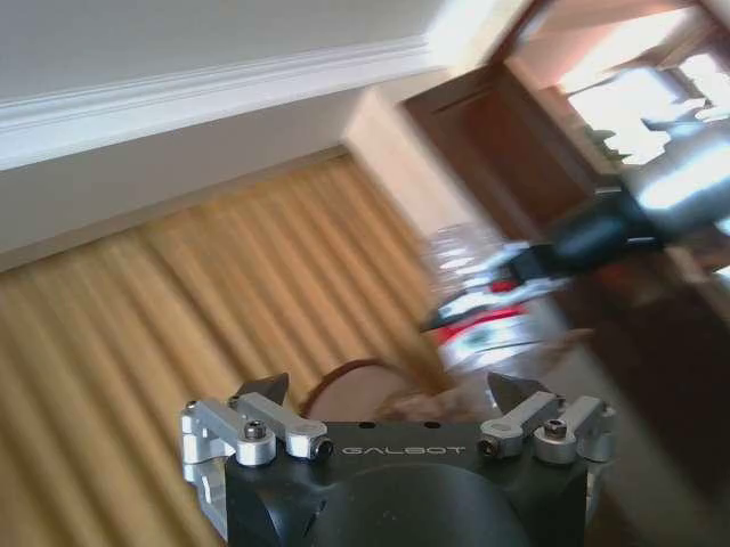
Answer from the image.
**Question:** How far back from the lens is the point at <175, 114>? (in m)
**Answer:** About 1.316 metres from the camera.

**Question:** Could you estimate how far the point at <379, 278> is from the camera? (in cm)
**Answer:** Roughly 202.6 centimetres.

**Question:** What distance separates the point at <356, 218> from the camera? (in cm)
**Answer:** 210.6 centimetres from the camera.

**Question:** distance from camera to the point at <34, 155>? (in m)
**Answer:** Roughly 1.111 metres.

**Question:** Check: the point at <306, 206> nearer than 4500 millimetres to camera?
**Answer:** Yes

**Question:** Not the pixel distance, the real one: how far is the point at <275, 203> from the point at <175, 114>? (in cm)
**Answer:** I get 71.4 centimetres.

